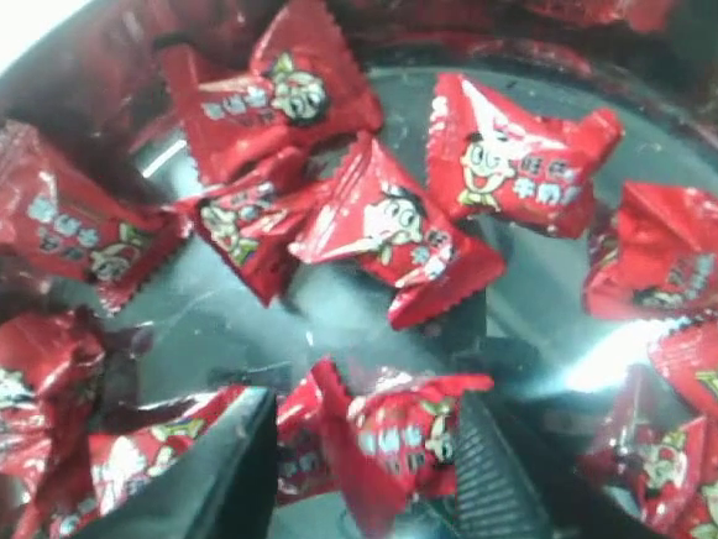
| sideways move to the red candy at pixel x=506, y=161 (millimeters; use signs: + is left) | -26 |
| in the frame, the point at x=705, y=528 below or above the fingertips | below |
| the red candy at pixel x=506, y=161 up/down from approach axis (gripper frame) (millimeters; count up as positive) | 51 |
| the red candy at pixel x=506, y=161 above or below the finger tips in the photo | above |
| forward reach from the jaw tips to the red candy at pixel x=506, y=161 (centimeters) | 1.7 |
